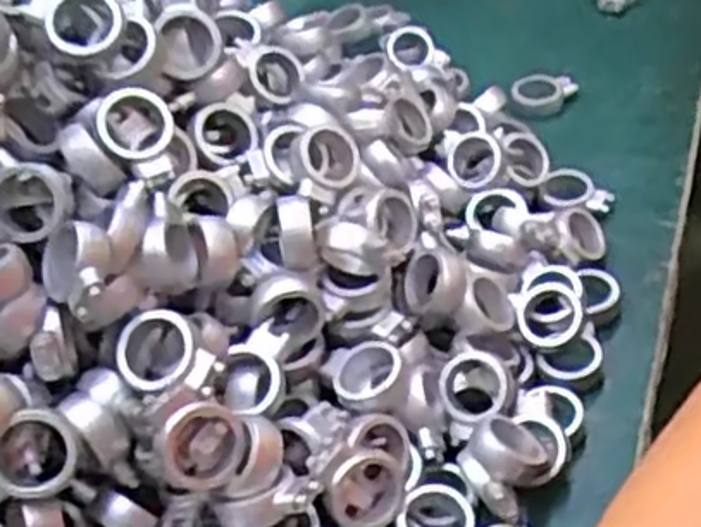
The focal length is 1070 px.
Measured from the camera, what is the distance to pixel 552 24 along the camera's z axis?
565 mm

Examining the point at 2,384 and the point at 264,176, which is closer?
the point at 2,384

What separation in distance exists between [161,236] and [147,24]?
7.9cm

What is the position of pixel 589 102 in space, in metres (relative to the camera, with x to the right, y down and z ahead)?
(0.121, -0.081, 0.527)

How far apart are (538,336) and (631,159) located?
5.17 inches

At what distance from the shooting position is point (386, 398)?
0.36m

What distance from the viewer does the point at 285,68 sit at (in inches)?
17.93

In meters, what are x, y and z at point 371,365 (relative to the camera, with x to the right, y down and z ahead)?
(0.008, 0.036, 0.380)

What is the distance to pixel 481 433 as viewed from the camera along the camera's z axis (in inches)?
14.09

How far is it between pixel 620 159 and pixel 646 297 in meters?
0.09

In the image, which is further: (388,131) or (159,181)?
(388,131)

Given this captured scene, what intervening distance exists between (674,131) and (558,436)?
0.652ft

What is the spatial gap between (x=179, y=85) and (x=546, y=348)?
169 mm

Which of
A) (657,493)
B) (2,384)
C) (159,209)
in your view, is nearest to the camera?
(657,493)

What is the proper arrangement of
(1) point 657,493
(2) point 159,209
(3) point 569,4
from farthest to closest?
1. (3) point 569,4
2. (2) point 159,209
3. (1) point 657,493

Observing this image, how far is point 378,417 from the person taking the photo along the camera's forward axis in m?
0.36

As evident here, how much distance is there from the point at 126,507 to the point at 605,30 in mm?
358

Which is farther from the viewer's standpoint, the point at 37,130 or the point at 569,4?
the point at 569,4

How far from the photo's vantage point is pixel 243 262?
14.78 inches

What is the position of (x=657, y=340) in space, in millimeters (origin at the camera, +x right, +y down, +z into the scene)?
(121, 30, 410)

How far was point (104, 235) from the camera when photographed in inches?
13.48

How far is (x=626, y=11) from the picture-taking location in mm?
568

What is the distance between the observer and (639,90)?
529mm
